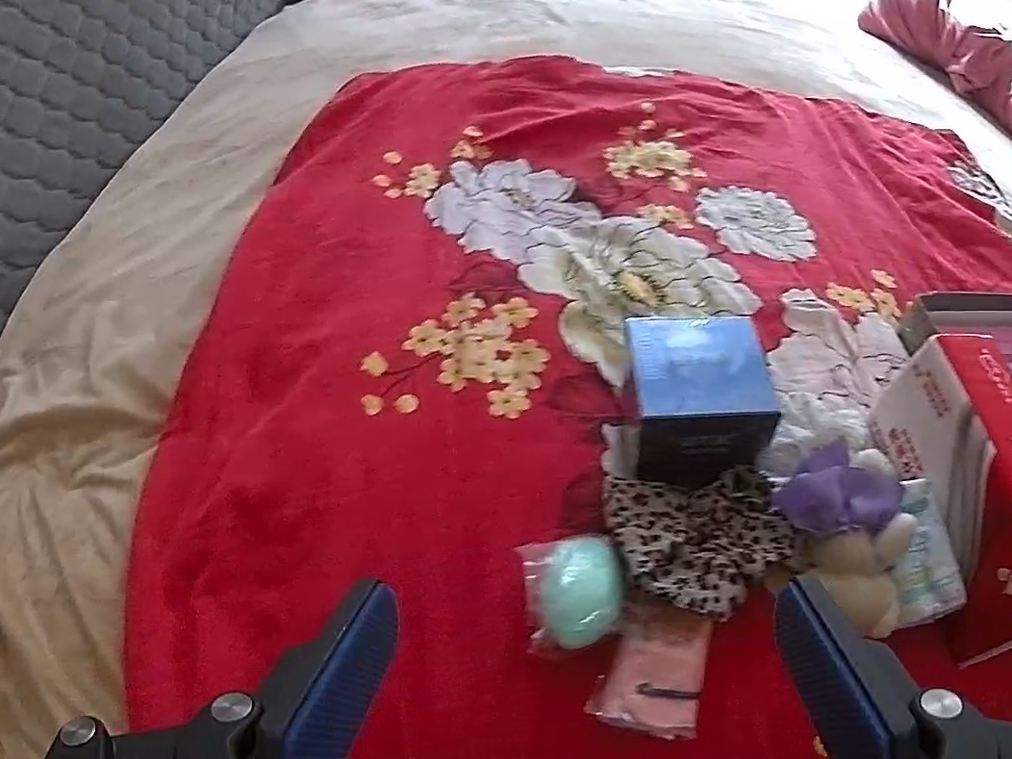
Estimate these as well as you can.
### Interpolating halfway from the mint puff near (583, 589) toward the little bear near (857, 572), is the new point to the left or right of where you started?
Right.

### Which direction, left or right from the camera's perspective, does the little bear near (857, 572) travel if someone pushes it directly away from the mint puff near (583, 589)?
Right.

